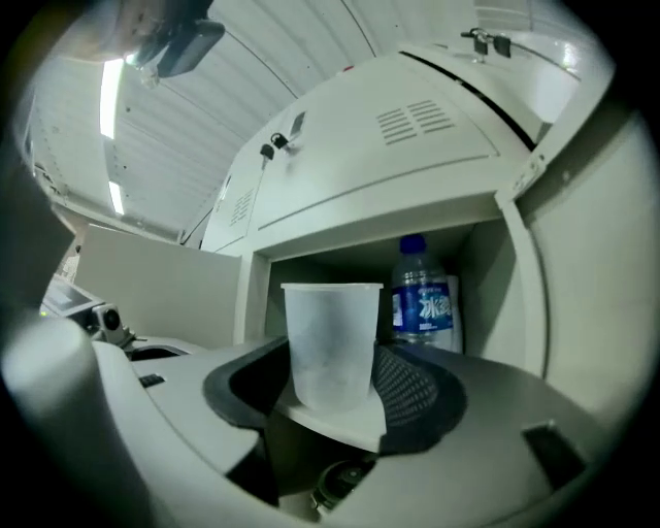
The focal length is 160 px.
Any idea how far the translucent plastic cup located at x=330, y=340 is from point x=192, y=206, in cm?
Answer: ~341.1 centimeters
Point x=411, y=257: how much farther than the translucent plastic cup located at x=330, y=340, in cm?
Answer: 9.5 centimeters.
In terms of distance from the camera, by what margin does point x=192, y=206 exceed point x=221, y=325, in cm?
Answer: Point x=192, y=206 is 199.2 centimeters farther back.
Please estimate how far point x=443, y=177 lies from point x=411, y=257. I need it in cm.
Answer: It's about 9.9 centimeters.
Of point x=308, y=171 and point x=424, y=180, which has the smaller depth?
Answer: point x=424, y=180
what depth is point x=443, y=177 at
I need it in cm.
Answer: Estimated at 8.6 centimeters.
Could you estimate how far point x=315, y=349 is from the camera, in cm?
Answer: 7.7 centimeters from the camera.
